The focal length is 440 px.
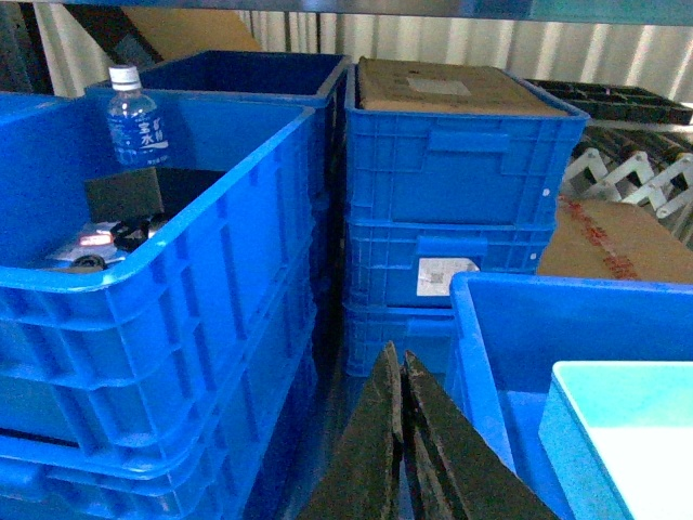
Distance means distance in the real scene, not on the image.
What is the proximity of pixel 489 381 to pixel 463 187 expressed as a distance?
32.9 cm

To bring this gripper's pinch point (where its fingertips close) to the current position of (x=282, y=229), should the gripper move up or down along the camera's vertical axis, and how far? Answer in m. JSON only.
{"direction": "up", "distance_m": 0.071}

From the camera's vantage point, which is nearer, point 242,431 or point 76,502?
point 76,502

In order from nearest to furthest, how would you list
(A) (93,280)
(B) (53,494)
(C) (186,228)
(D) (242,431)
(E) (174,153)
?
(A) (93,280), (C) (186,228), (B) (53,494), (D) (242,431), (E) (174,153)

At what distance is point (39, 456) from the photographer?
308 millimetres

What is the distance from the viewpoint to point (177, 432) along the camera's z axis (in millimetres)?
314

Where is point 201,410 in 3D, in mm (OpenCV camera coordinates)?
(-118, 107, 340)

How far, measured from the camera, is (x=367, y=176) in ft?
1.97

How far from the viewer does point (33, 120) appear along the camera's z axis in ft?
1.66

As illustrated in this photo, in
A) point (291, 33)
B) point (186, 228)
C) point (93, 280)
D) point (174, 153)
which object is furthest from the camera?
point (291, 33)

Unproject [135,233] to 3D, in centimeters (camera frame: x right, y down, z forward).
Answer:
(-23.3, -4.0, 46.8)

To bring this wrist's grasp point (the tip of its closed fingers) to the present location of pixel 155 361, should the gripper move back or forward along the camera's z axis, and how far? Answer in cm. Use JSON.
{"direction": "forward", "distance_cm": 17.8}

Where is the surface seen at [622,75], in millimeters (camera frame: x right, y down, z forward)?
(892, -656, 1457)

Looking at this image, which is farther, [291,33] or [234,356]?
[291,33]

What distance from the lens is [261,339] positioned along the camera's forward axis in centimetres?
47.7

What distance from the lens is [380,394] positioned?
81 millimetres

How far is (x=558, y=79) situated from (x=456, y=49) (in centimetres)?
37.6

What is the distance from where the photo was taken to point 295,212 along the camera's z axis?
1.775ft

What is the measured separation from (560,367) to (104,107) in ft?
2.16

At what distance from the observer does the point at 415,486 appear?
84 mm

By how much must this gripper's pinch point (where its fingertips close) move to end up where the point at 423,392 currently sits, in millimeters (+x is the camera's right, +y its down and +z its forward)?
(4, 0, -18)

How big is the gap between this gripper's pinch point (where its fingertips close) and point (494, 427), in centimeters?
25.1

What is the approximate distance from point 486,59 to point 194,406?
154.9 cm

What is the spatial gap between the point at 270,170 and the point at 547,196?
1.325 feet

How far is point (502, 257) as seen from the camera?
668mm

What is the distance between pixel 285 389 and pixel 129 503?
0.830 ft

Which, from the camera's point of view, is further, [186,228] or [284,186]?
[284,186]
